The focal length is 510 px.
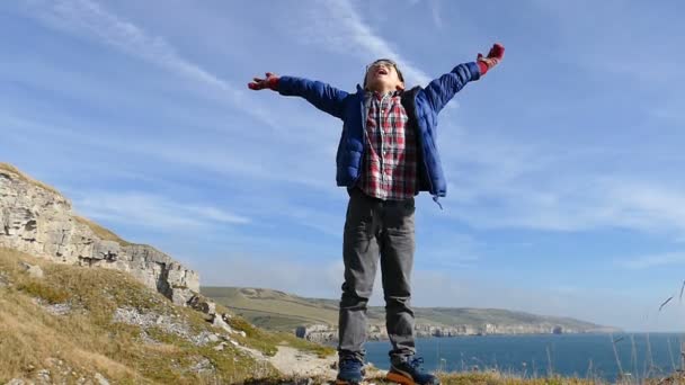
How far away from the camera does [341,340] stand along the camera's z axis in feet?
16.5

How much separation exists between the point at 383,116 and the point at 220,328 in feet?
88.5

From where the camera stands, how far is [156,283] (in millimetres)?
54312

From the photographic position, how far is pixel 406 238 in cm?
517

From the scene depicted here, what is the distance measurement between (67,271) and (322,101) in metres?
25.5

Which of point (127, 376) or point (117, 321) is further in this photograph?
point (117, 321)

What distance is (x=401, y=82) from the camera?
5836 millimetres

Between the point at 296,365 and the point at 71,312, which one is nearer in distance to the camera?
the point at 71,312

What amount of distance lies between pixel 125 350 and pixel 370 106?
18.1 m

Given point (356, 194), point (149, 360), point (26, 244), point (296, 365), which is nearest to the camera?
point (356, 194)

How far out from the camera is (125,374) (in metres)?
16.0

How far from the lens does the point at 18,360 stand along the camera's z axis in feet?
44.3

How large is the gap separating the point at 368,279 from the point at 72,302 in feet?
73.6

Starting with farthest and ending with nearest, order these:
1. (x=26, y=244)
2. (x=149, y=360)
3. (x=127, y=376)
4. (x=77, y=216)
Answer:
(x=77, y=216) > (x=26, y=244) > (x=149, y=360) > (x=127, y=376)

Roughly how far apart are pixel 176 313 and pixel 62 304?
5231 mm

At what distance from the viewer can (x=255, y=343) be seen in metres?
33.4

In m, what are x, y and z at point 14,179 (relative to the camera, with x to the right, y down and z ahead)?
(-25.68, -1.01, 40.09)

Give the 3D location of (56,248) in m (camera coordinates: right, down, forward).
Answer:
(-23.88, 4.66, 42.88)

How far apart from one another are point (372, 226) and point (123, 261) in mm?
51154

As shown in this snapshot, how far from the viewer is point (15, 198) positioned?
129 feet

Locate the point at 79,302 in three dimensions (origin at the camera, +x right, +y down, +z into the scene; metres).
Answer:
(-11.95, 4.99, 23.30)

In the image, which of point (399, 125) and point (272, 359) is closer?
point (399, 125)

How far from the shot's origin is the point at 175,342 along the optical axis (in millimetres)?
22234
